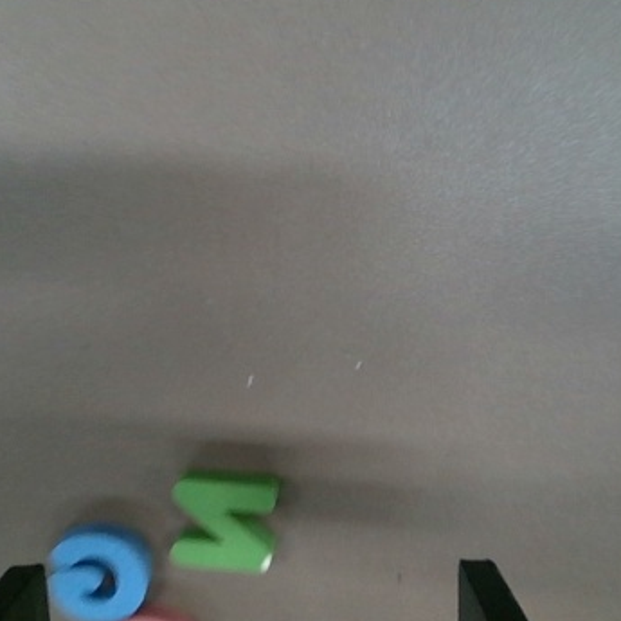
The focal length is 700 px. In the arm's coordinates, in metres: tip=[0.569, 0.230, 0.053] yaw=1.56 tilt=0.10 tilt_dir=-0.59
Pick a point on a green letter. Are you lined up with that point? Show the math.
Green letter: at (220, 499)
Spot straight below the gripper: (270, 484)
Error right in the picture ≈ -0.015 m
Error up in the picture ≈ -0.005 m
Picture right, in the arm's axes = (cos(yaw), sin(yaw)) = (cos(1.56), sin(1.56)) = (0.011, 1.000)
Picture up, in the arm's axes = (-sin(yaw), cos(yaw)) = (-1.000, 0.011)
Move = error right × picture right + error up × picture up = -0.015 × (0.011, 1.000) + (-0.005) × (-1.000, 0.011) = (0.005, -0.015) m
Goal = tip + move = (0.569, 0.230) + (0.005, -0.015) = (0.574, 0.215) m
Length of the move = √(0.005² + (-0.015)²) = 0.016 m
Lined up (within 0.02 m)? 0.016 < 0.02, so yes
